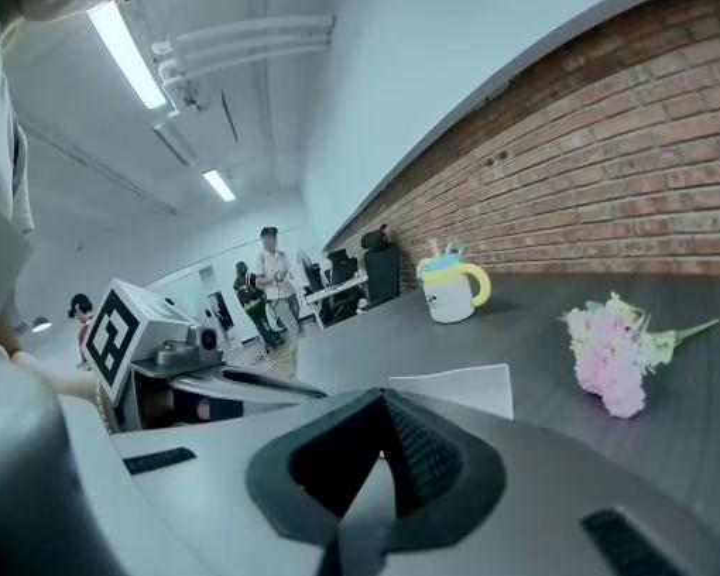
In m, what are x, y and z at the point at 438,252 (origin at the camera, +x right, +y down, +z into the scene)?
(0.197, -0.092, 0.511)

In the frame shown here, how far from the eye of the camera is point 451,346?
0.400 metres

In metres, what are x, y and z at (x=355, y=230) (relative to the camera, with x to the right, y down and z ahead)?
(-0.066, -0.705, 2.589)

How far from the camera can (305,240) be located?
15.298ft

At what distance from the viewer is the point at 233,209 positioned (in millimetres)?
4299

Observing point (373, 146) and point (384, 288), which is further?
point (384, 288)

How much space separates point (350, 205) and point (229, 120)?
5.781 ft

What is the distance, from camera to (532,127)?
488 mm

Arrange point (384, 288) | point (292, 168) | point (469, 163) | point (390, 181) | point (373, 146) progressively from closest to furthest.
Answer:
point (469, 163) → point (373, 146) → point (390, 181) → point (384, 288) → point (292, 168)

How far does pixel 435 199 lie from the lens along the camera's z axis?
1119 millimetres

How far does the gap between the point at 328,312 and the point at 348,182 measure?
4.270 ft

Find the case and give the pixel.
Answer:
[459, 390]

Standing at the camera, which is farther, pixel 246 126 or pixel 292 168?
pixel 292 168

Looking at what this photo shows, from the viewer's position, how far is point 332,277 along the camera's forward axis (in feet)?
7.870

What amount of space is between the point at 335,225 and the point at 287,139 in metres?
1.658

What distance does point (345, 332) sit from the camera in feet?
2.425

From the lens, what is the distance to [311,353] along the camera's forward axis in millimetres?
649

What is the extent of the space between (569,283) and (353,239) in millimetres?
2481
